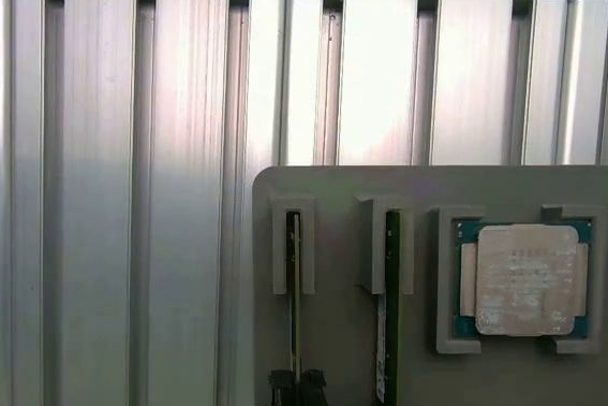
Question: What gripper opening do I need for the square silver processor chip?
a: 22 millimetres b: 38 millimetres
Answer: b: 38 millimetres

